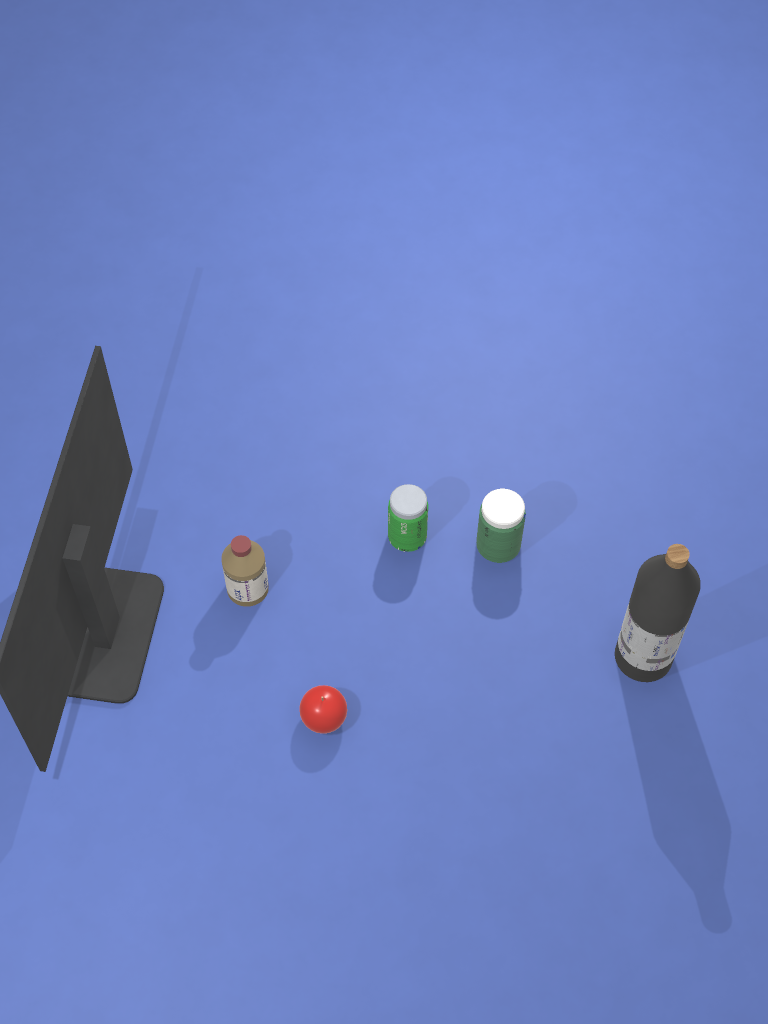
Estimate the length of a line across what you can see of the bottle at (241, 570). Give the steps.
True size ≈ 6.1 cm
Edge pixels: (224, 574), (265, 567)
Apparent size = √((265 - 224)² + (574 - 567)²) = 42 px
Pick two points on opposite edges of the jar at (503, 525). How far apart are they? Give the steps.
True size ≈ 7.0 cm
Edge pixels: (478, 523), (523, 528)
Apparent size = √((523 - 478)² + (528 - 523)²) = 45 px
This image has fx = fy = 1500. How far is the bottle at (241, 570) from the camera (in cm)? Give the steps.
Depth = focal length · true size / apparent size = 1500 · 6.1 / 42 = 217.9 cm
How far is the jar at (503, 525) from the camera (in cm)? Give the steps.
Depth = focal length · true size / apparent size = 1500 · 7.0 / 45 = 233.3 cm
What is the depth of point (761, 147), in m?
2.82
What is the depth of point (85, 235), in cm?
270.6
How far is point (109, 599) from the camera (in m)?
2.21
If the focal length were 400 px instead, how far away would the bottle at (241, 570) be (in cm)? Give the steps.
Depth = focal length · true size / apparent size = 400 · 6.1 / 42 = 58.1 cm
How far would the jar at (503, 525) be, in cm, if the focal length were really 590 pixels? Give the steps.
Depth = focal length · true size / apparent size = 590 · 7.0 / 45 = 91.8 cm
